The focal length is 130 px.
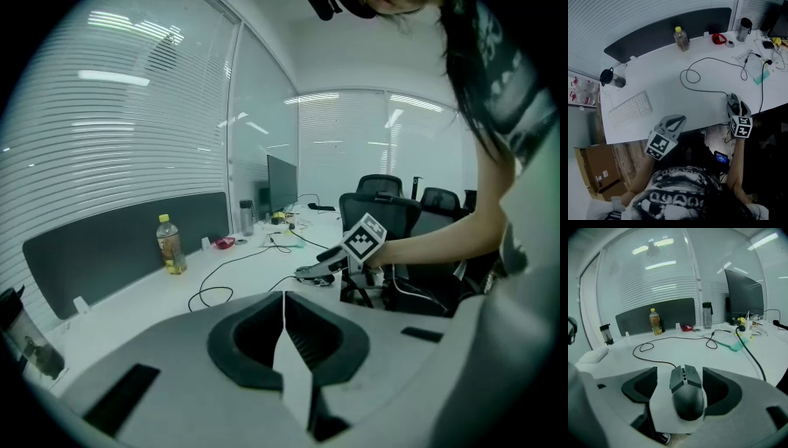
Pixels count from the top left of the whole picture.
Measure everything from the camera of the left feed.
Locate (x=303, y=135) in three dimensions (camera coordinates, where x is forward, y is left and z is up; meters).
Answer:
(1.623, -0.316, 1.241)

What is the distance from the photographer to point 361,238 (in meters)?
0.238

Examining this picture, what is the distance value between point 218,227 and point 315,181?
1.476 m

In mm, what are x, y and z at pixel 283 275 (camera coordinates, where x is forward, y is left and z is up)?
(411, -6, -169)

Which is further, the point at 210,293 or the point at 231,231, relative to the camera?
the point at 231,231

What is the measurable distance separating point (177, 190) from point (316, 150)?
1.700 m

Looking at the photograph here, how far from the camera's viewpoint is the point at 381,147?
1262mm

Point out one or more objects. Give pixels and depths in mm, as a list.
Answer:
- mouse (326, 280): 359 mm

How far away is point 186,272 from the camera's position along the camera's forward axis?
0.396m

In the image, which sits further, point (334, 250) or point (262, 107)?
point (262, 107)

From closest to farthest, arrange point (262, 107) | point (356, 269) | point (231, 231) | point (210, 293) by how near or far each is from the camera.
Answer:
point (356, 269) < point (210, 293) < point (231, 231) < point (262, 107)

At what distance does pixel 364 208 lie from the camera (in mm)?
757

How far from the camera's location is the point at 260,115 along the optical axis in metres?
0.850

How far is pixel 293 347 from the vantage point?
198mm

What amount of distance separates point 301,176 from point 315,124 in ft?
2.514

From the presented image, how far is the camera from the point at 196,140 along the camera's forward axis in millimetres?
477

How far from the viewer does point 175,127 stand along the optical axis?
376mm

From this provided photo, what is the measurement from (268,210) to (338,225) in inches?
23.45
